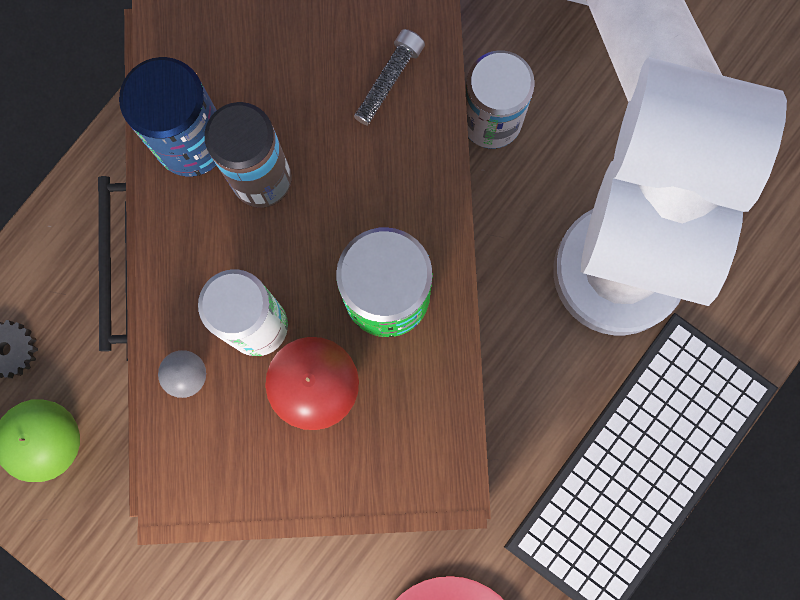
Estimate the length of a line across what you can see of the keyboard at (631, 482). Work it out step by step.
Actual span ≈ 29.9 cm
Edge pixels: (556, 586), (727, 351)
Apparent span = √((727 - 556)² + (586 - 351)²) = 291 px
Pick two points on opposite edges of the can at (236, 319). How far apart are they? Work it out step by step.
Actual span ≈ 5.0 cm
Edge pixels: (219, 337), (267, 289)
Apparent span = √((267 - 219)² + (337 - 289)²) = 68 px
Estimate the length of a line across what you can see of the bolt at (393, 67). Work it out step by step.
Actual span ≈ 9.2 cm
Edge pixels: (360, 122), (415, 34)
Apparent span = √((415 - 360)² + (122 - 34)²) = 104 px
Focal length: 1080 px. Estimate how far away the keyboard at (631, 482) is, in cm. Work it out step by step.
Depth = focal length × actual span / apparent span = 1080 × 29.9 / 291 = 111.0 cm
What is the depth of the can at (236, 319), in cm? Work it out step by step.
Depth = focal length × actual span / apparent span = 1080 × 5.0 / 68 = 79.4 cm
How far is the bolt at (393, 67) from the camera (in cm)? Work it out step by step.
Depth = focal length × actual span / apparent span = 1080 × 9.2 / 104 = 95.5 cm
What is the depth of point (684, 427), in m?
1.104
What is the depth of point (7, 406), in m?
1.131
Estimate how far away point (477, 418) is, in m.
0.920
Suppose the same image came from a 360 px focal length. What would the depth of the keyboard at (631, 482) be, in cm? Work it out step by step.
Depth = focal length × actual span / apparent span = 360 × 29.9 / 291 = 37.0 cm
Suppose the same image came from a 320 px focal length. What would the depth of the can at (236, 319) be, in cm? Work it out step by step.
Depth = focal length × actual span / apparent span = 320 × 5.0 / 68 = 23.5 cm
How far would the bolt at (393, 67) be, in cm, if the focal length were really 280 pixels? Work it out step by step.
Depth = focal length × actual span / apparent span = 280 × 9.2 / 104 = 24.8 cm
